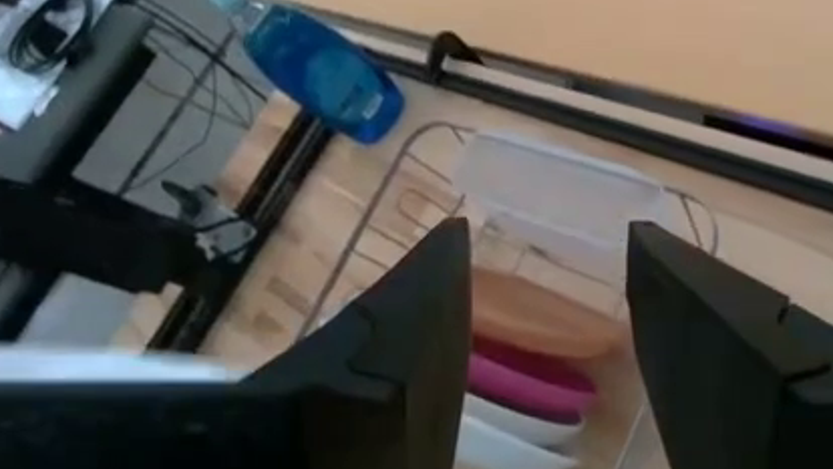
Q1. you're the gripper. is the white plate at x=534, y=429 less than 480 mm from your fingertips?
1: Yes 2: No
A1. 1

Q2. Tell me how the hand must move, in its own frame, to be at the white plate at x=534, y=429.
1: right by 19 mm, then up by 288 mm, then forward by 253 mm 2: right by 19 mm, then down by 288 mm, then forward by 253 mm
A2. 2

